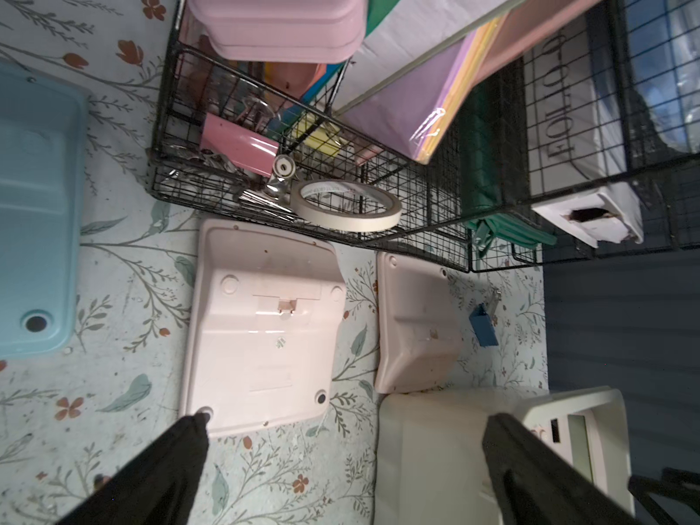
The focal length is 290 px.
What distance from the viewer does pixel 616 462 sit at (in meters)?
0.340

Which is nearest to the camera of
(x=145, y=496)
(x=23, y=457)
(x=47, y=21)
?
(x=145, y=496)

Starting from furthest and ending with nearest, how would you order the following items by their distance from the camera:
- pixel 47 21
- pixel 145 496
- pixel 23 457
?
pixel 47 21 → pixel 23 457 → pixel 145 496

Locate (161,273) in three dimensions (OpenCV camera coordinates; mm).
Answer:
(-128, 7, 195)

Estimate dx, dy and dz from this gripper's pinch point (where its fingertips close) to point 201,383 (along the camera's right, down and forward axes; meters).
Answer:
(-0.095, 0.024, 0.095)

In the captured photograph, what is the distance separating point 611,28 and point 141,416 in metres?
0.347

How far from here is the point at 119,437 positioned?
0.173 metres

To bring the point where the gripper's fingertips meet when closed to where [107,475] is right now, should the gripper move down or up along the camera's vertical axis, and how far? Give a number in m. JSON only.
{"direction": "down", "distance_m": 0.066}

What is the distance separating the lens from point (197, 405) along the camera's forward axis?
7.46 inches

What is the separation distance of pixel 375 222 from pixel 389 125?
66 millimetres

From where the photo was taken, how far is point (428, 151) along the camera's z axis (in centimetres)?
19.4

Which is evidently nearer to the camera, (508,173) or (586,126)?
(586,126)

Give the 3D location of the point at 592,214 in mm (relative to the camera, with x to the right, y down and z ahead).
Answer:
(207, -38, 258)

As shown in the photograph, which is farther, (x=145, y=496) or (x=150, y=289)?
(x=150, y=289)

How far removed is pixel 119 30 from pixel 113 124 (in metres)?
0.062

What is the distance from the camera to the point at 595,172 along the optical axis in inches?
7.62

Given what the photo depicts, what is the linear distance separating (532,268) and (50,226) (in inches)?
26.62

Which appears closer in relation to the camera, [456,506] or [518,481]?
[518,481]

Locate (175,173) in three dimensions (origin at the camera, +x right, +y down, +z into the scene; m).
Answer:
(-0.114, -0.054, 0.188)

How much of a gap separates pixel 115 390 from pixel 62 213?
10.0 cm

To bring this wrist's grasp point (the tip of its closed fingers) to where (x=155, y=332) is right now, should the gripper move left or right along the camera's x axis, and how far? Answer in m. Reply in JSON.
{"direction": "left", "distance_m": 0.126}

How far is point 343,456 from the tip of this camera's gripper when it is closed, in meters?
0.213

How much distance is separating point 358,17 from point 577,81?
0.163 metres

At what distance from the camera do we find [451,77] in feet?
0.577

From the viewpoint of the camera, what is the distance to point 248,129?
0.204 meters

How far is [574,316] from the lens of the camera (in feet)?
2.074

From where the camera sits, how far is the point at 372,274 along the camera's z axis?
32.1 centimetres
